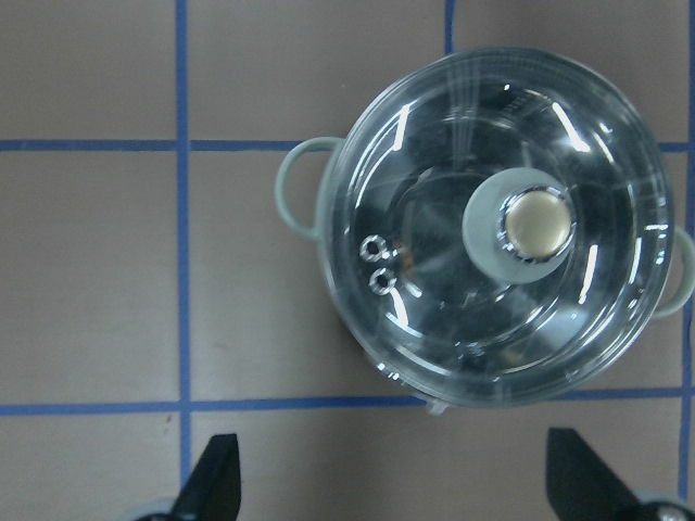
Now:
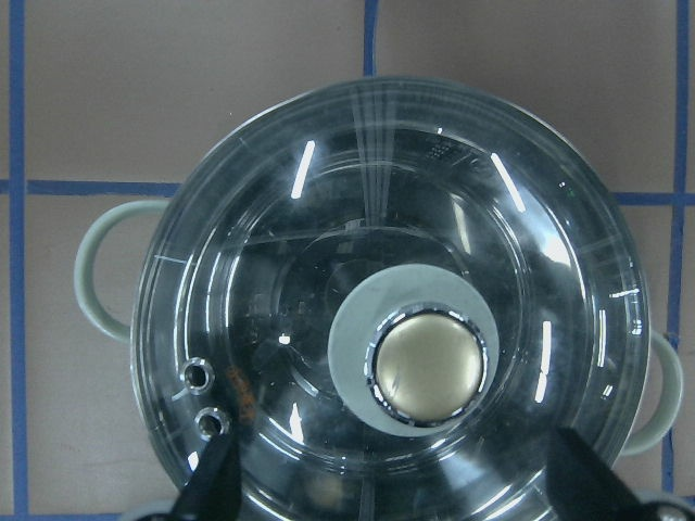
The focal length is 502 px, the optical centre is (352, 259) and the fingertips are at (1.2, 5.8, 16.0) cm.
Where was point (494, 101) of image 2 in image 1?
[563, 60]
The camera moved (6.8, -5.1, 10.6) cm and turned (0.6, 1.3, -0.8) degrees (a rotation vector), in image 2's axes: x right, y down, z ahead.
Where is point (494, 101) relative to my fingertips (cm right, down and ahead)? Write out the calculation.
Match in image 1: (563, 60)
Lens distortion: small
Corrected for the turn = (563, 60) rotated by (-0.6, -1.3, 0.8) degrees = (552, 71)
Disparity in x = 552 - 494 = 58 px
Pixels from centre = 552 - 352 = 200 px
Depth = (focal length * move right - pixels from centre * move ahead) / disparity = (502 * 6.8 - 200 * 10.6) / 58 = (3413.6 - 2120) / 58 = 1293.6 / 58 = 22.3 cm
Right of the camera = (x - centre x) * depth / focal length = (494 - 352) * 22.3 / 502 = 6.3 cm
Down from the camera = (y - centre y) * depth / focal length = (101 - 259) * 22.3 / 502 = -7.0 cm
From the fingertips = (right, down, depth) - fingertips = (6.3, -7.0, 22.3) - (1.2, 5.8, 16.0) = (5.1, -12.8, 6.3) cm
Between the fingers? no
